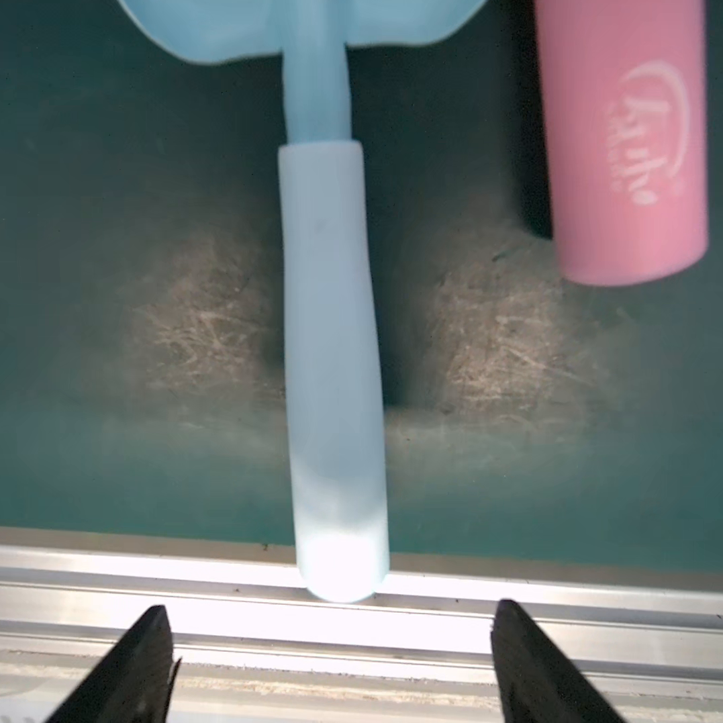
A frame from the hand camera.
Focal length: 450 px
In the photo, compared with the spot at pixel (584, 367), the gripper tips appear lower.
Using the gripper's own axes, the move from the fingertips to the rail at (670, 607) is 12.4 cm to the right, 6.8 cm down and 4.4 cm forward.
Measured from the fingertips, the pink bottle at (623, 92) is 10.7 cm away.
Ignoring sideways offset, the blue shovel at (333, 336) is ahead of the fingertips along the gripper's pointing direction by 3.4 cm.
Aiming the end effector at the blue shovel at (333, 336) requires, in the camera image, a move up.
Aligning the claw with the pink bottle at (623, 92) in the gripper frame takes 5.2 cm to the right and 8.9 cm up.
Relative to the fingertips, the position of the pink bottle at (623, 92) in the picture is higher.
